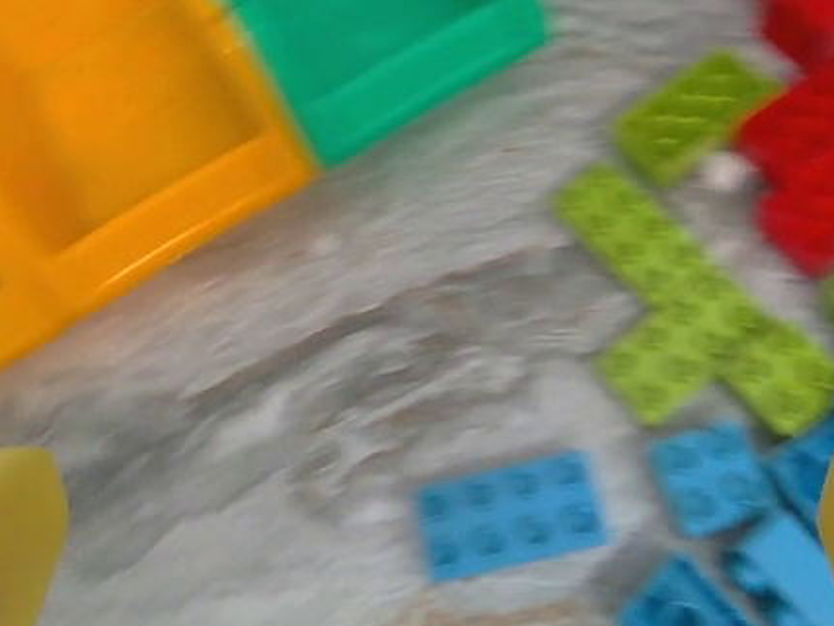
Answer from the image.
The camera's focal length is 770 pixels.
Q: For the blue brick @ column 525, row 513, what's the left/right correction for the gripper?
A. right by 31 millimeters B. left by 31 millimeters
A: A.
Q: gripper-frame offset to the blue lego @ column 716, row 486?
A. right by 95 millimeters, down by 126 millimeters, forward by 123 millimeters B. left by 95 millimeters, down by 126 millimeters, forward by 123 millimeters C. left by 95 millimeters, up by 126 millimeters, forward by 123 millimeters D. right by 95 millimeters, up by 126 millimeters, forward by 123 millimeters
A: A.
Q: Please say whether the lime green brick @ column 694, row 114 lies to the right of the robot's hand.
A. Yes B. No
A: A.
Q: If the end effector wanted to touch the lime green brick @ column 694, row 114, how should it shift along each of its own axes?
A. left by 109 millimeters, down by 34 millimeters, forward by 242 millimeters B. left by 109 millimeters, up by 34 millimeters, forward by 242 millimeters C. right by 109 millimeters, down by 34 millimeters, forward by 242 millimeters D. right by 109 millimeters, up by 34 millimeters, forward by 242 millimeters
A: C.
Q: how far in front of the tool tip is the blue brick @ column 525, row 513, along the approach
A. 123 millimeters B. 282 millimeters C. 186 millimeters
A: A.
